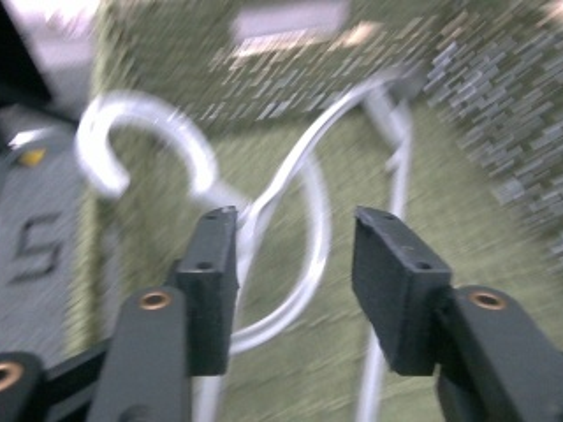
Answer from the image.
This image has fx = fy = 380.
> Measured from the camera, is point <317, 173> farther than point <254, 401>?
Yes.
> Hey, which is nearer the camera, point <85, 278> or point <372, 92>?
That's point <85, 278>.
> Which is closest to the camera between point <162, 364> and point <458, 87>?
Point <162, 364> is in front.
